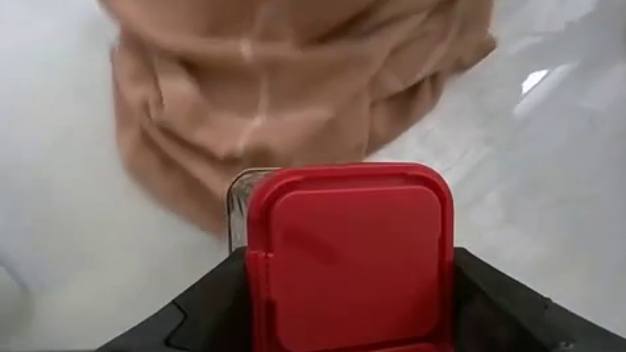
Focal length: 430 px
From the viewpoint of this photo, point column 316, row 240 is 8.7cm away.
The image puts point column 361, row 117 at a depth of 27.0cm.
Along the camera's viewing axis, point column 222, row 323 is 7.1cm out.
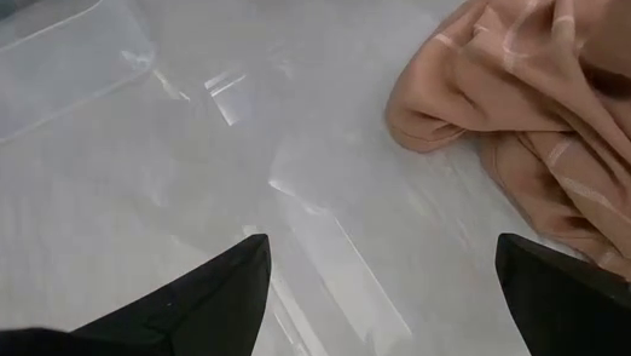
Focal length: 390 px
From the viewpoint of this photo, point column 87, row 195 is 35.3cm away.
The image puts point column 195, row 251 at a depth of 31.0cm.
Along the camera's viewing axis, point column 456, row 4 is 36.1cm out.
